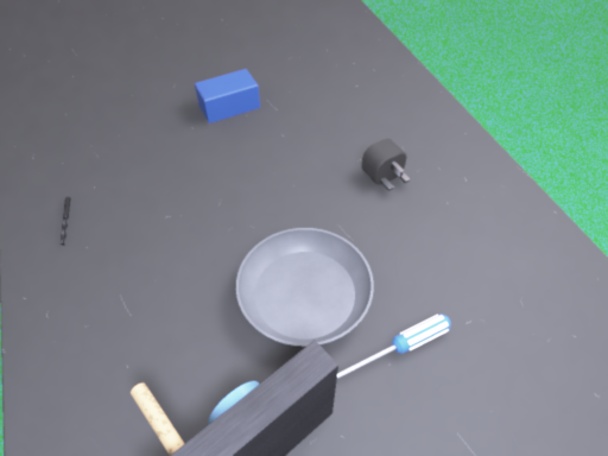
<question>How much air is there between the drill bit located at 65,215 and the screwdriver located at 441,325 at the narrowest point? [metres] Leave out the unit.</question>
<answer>0.292</answer>
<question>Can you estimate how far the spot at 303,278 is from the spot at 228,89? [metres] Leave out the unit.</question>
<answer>0.267</answer>
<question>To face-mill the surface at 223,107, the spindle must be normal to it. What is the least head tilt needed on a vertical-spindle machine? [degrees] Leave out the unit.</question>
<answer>90</answer>
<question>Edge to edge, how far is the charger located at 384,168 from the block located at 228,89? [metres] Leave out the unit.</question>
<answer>0.167</answer>
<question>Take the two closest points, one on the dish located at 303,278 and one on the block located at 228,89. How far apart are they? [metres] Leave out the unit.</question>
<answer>0.209</answer>
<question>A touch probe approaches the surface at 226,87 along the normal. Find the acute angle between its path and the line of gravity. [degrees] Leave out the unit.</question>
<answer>2</answer>
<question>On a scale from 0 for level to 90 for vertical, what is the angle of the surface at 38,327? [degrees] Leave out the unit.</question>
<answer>0</answer>
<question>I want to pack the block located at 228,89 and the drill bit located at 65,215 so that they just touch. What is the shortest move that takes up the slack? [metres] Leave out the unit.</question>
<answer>0.183</answer>
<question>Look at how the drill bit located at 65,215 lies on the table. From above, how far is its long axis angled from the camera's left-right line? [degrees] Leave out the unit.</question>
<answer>78</answer>
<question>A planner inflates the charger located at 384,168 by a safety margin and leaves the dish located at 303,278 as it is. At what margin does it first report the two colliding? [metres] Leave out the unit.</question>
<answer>0.090</answer>
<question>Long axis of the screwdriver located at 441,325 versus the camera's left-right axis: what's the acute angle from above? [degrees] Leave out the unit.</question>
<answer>27</answer>
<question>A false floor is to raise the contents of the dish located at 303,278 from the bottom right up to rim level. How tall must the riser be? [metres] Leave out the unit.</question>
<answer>0.019</answer>
